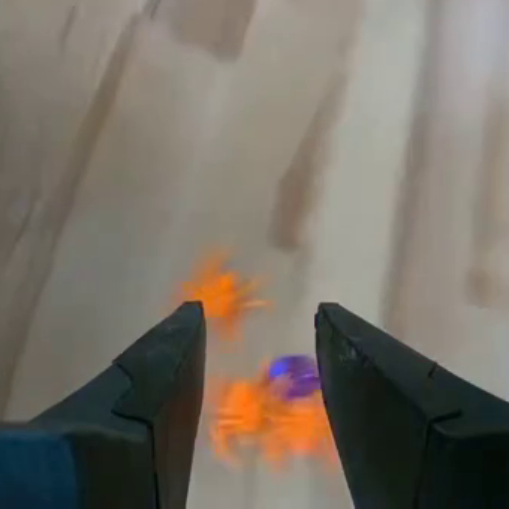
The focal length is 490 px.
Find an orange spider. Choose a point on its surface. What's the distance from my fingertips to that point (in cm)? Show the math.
Where the fingertips would meet: pixel (266, 328), depth ≈ 11.0 cm
Orange spider: pixel (220, 289), depth ≈ 17.0 cm
Forward = object depth - fingertip depth = 17.0 - 11.0 = 6.0 cm
Right of the fingertips ≈ -1.0 cm
Down from the fingertips ≈ -0.3 cm
Straight-line distance = sqrt(forward^2 + right^2 + down^2) = sqrt(6.0^2 + (-1.0)^2 + (-0.3)^2) = 6.1 cm
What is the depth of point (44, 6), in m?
0.164
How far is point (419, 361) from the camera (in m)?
0.076
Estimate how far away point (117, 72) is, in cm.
17.0
